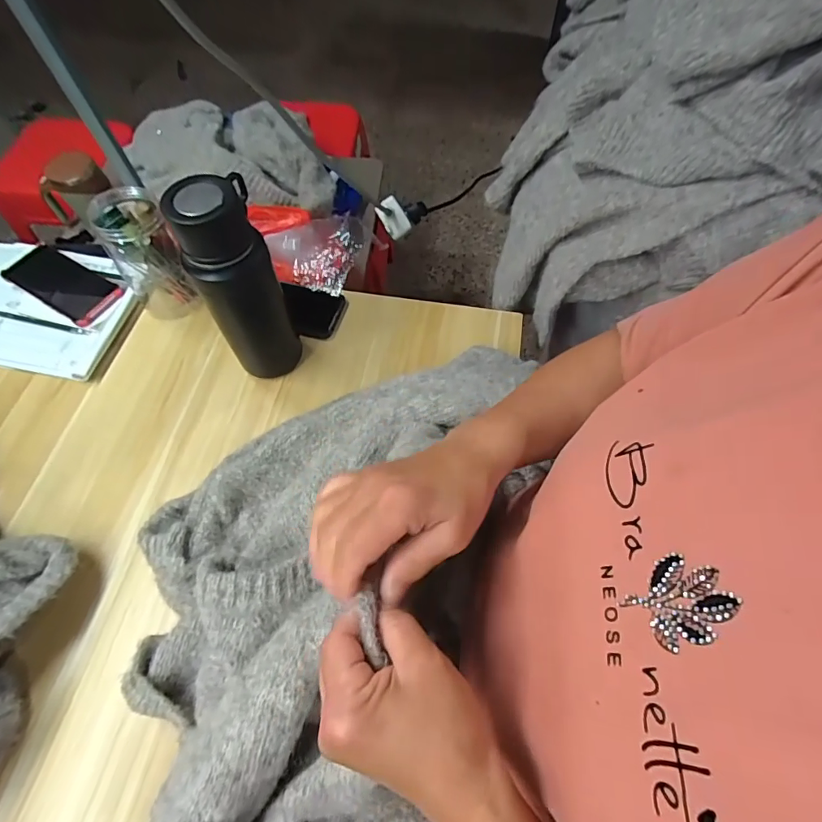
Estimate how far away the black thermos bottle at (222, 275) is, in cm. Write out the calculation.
Endpoints: (195, 175), (267, 378)
Real size ≈ 24.5 cm
Apparent size = √((267 - 195)² + (378 - 175)²) = 215 px
Focal length ≈ 460 px
Depth = focal length · real size / apparent size = 460 · 24.5 / 215 = 52.4 cm
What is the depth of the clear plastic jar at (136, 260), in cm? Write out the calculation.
Endpoints: (104, 192), (188, 313)
Real size ≈ 19.6 cm
Apparent size = √((188 - 104)² + (313 - 192)²) = 147 px
Depth = focal length · real size / apparent size = 460 · 19.6 / 147 = 61.3 cm
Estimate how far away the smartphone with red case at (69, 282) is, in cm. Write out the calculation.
Endpoints: (21, 256), (106, 312)
Real size ≈ 14.8 cm
Apparent size = √((106 - 21)² + (312 - 256)²) = 102 px
Depth = focal length · real size / apparent size = 460 · 14.8 / 102 = 66.7 cm
